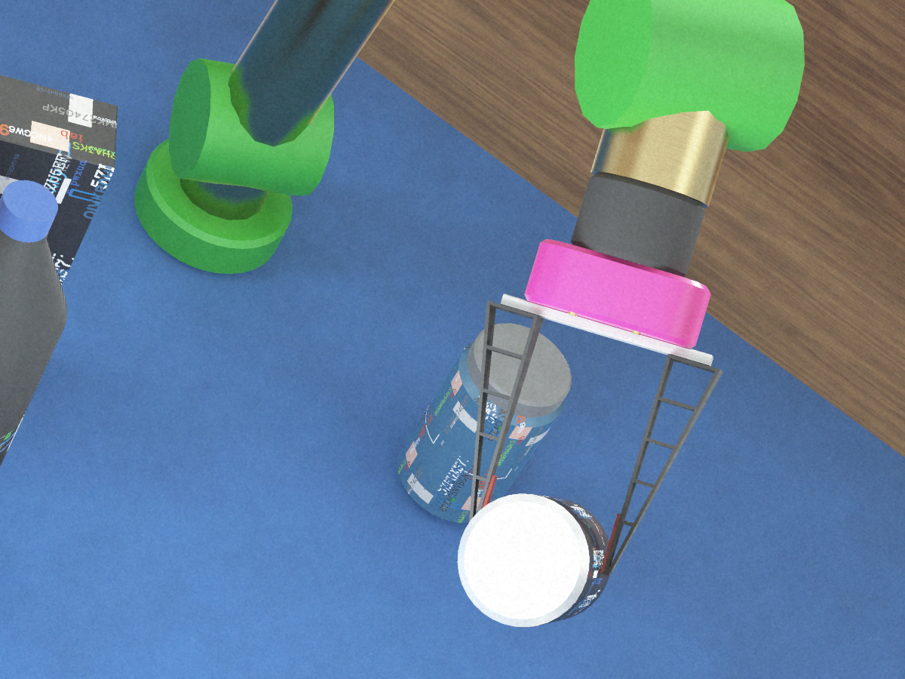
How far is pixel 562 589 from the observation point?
133.7 cm

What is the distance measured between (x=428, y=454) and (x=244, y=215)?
0.741 feet

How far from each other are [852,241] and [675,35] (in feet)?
2.656

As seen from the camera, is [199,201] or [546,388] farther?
[199,201]

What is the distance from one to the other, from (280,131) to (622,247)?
1.632 ft

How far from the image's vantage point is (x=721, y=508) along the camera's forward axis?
76.88 inches

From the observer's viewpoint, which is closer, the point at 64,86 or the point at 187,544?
the point at 187,544

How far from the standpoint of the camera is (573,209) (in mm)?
2251

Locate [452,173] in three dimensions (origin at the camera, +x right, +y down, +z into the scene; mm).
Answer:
(0, -127, 2073)

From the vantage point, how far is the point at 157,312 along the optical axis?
1.855 metres

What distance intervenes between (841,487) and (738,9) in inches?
27.88

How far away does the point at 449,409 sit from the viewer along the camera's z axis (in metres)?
1.780

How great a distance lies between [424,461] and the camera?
5.939ft

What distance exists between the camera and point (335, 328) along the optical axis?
1.914 metres

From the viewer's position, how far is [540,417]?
1767mm

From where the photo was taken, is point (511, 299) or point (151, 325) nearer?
point (511, 299)

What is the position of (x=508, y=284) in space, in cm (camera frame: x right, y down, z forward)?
(4.2, -4.1, 201.7)
